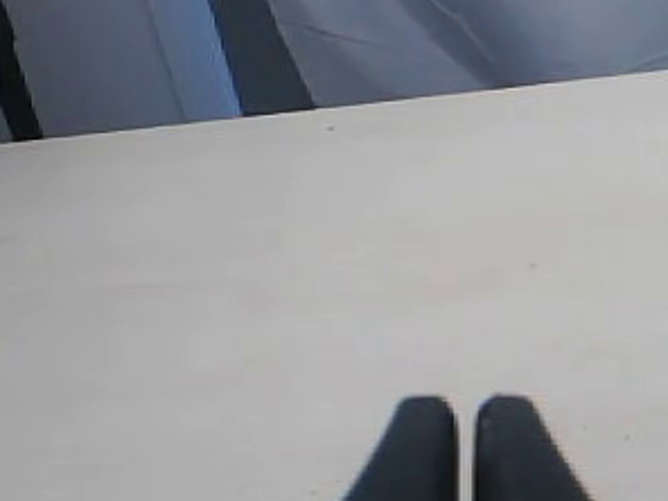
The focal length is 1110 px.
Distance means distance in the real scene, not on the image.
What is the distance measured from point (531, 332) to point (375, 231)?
5.07 inches

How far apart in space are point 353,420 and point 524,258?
12.4 cm

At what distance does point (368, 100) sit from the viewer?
39.95 inches

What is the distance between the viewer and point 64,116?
1156 mm

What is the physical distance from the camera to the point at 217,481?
1.413 feet

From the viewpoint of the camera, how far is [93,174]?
0.707 metres

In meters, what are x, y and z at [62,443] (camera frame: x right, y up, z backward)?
(-0.109, -0.077, -0.474)

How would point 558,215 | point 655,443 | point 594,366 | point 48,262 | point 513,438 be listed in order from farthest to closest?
point 48,262
point 558,215
point 594,366
point 655,443
point 513,438

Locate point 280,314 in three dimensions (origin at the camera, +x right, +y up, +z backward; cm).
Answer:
(-2.4, -2.9, -52.0)

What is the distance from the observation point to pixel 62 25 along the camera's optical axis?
3.688ft

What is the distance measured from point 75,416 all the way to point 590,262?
23.2cm

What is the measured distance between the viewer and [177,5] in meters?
1.116

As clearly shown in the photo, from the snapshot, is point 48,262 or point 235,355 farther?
point 48,262

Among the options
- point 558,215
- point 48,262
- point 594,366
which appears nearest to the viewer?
point 594,366

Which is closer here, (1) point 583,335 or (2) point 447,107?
(1) point 583,335

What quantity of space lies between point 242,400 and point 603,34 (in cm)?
49.8

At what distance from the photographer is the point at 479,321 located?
0.479 metres

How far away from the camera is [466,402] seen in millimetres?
435

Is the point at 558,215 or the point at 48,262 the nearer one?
the point at 558,215

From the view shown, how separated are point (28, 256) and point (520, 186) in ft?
0.882

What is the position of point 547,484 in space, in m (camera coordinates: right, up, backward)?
(0.018, -0.020, -0.095)

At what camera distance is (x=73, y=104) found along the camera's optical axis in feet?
3.804

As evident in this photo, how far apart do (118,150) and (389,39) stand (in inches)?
12.65
